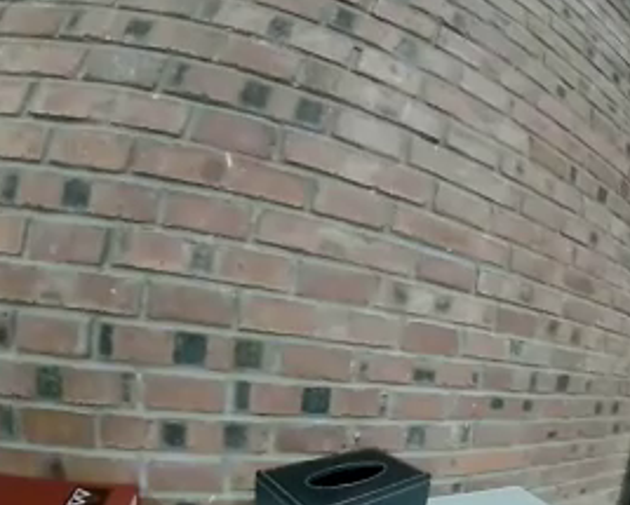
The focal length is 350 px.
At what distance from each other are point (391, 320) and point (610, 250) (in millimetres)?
596

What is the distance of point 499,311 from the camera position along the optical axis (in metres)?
0.583

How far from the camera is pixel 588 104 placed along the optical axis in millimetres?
683

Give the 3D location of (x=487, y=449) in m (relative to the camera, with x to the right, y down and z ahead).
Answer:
(0.309, 0.374, 0.550)

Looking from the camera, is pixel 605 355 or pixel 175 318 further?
pixel 605 355

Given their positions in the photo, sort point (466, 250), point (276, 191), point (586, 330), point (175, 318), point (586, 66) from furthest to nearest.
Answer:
point (586, 66)
point (586, 330)
point (466, 250)
point (276, 191)
point (175, 318)

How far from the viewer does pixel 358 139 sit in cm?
55.9

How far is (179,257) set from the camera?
1.633 feet

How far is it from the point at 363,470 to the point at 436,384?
0.672 ft

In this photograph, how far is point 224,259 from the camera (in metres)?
0.508

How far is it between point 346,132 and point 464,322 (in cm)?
35.8

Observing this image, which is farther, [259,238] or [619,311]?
[619,311]

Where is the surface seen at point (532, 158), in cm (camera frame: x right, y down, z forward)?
(40.0, -21.1, 62.9)

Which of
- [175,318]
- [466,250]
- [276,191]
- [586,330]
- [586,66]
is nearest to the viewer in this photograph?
[175,318]

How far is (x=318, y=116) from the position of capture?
550mm

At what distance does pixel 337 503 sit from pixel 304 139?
0.472 meters

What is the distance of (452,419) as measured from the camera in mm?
543

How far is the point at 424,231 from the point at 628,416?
827 millimetres

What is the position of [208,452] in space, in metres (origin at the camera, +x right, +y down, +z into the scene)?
(-0.167, 0.259, 0.473)

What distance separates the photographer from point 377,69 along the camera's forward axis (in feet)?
1.888

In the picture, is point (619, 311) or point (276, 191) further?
point (619, 311)

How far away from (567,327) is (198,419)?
714 mm

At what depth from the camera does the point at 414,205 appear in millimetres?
568
